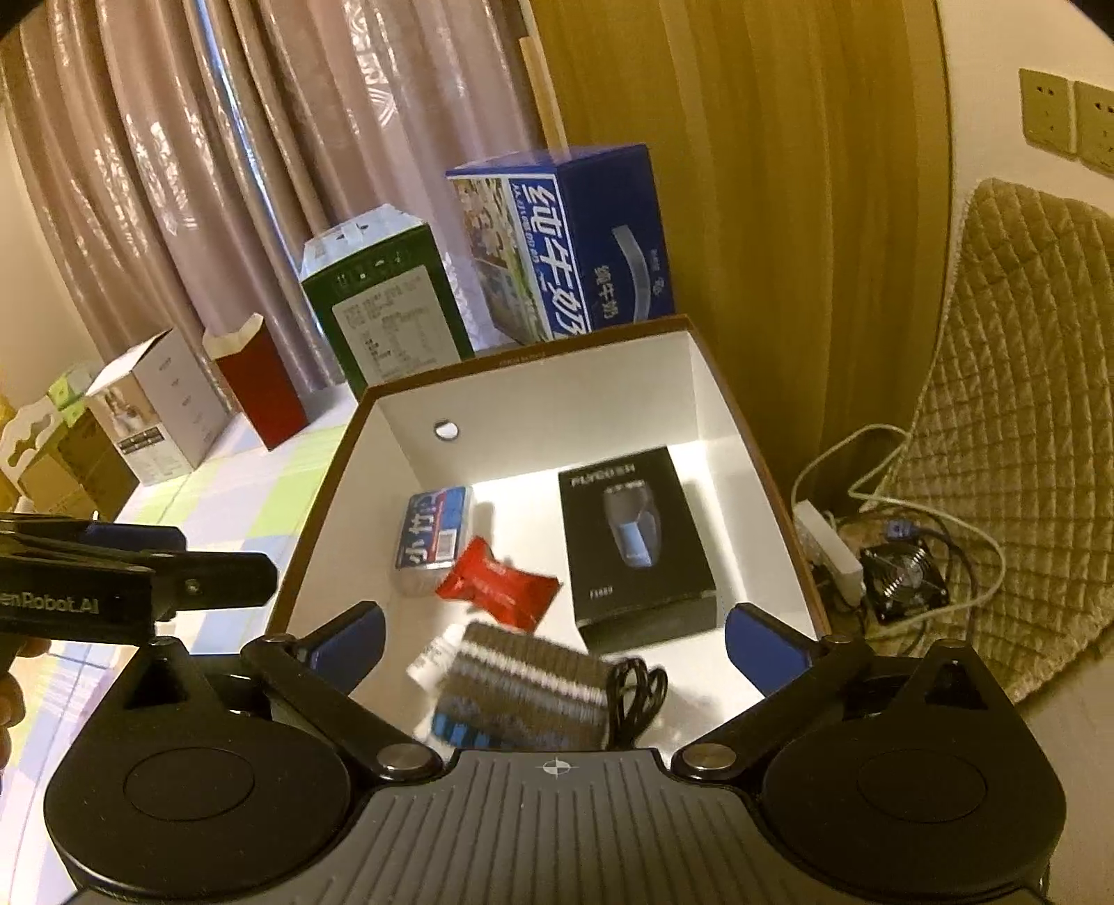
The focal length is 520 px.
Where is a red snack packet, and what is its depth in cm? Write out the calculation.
Position in the image: (512, 595)
Edge pixels: (455, 564), (544, 613)
Size in the image = sqrt((544 - 455)^2 + (613 - 564)^2) = 102 px
Actual size: about 6.8 cm
Distance from the camera = focal length * actual size / size in the image = 520 * 6.8 / 102 = 34.7 cm
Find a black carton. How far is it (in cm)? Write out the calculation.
Position in the image: (640, 576)
Edge pixels: (569, 566), (698, 535)
Size in the image = sqrt((698 - 569)^2 + (566 - 535)^2) = 133 px
Actual size: about 7.8 cm
Distance from the camera = focal length * actual size / size in the image = 520 * 7.8 / 133 = 30.5 cm
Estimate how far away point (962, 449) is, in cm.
50.9
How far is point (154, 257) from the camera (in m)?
1.187
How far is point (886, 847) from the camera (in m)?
0.036
